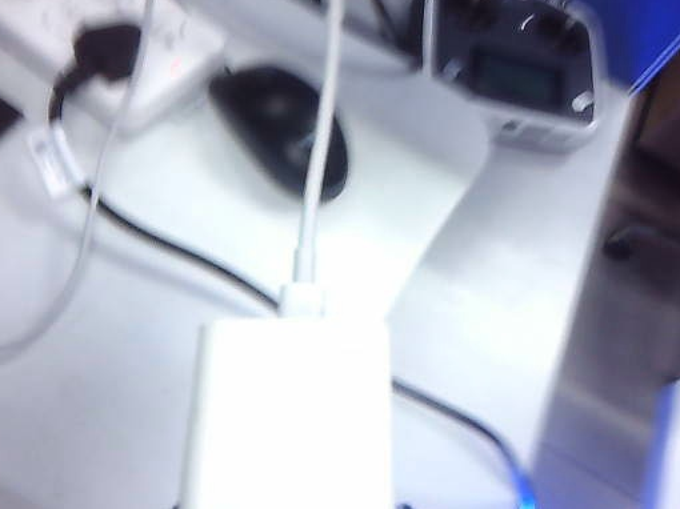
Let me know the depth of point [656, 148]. 1.712 m
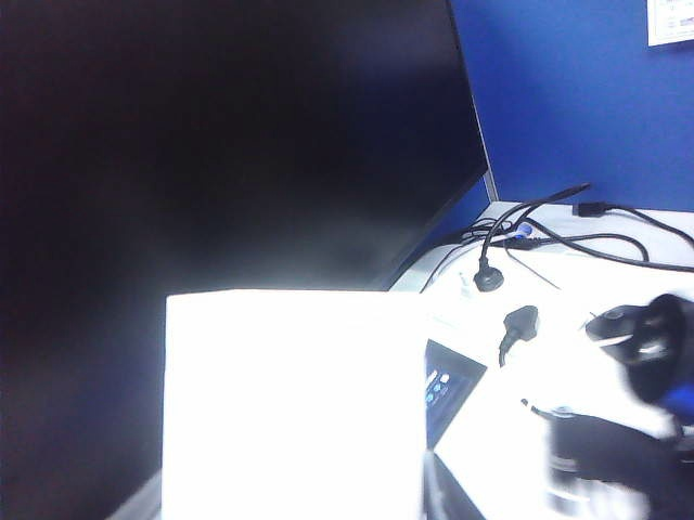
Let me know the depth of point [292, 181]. 0.402 m
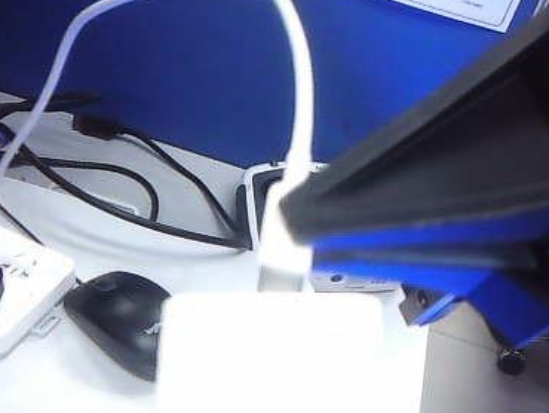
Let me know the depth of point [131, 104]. 0.806 m
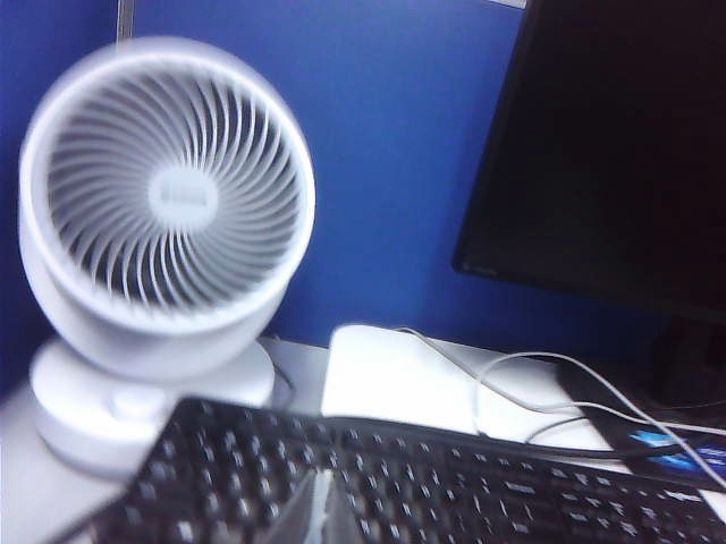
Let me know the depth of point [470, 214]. 0.468 m
